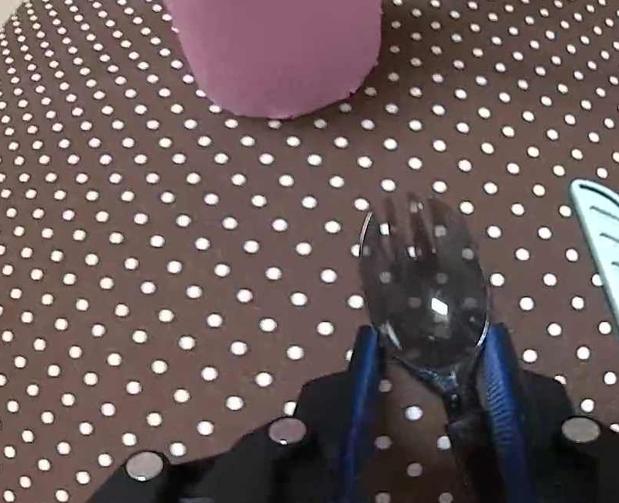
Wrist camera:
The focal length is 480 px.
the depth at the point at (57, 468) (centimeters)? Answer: 12.9 centimeters.
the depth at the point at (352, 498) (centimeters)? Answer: 7.6 centimeters.
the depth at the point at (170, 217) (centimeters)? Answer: 15.8 centimeters.
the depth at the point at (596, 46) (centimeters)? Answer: 16.8 centimeters.
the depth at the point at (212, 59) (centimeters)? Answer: 14.6 centimeters.
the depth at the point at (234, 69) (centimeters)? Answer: 14.8 centimeters.
